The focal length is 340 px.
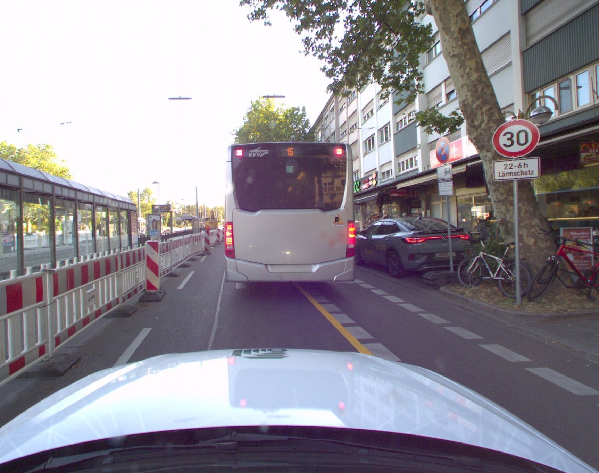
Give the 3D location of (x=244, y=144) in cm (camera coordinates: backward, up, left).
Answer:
(-632, 176, 108)

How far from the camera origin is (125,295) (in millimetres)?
6300

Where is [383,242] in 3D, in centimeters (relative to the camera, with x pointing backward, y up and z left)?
(-998, -16, -229)

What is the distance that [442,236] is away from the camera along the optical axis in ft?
29.0

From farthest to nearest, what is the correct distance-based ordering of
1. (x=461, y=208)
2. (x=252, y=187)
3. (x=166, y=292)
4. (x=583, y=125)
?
(x=461, y=208)
(x=583, y=125)
(x=166, y=292)
(x=252, y=187)

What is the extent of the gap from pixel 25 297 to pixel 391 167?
2493 centimetres

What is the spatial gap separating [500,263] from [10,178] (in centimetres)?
972

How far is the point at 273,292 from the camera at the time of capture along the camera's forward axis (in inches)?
272

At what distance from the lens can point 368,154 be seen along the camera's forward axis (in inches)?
1160

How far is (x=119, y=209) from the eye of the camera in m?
13.2

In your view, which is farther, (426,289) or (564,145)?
(564,145)

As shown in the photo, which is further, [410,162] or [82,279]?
[410,162]

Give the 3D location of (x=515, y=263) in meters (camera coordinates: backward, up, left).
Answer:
(-6.46, -0.45, -3.68)

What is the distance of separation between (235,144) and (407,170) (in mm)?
17994

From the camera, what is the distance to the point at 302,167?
641 centimetres

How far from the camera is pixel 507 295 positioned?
636cm

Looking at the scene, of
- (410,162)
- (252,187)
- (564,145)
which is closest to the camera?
(252,187)

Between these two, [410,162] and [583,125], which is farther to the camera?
[410,162]

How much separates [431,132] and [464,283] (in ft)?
10.6

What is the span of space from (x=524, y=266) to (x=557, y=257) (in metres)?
0.47

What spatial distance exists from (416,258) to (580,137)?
578cm

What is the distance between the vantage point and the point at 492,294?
21.9 feet

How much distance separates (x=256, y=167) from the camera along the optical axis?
631 centimetres
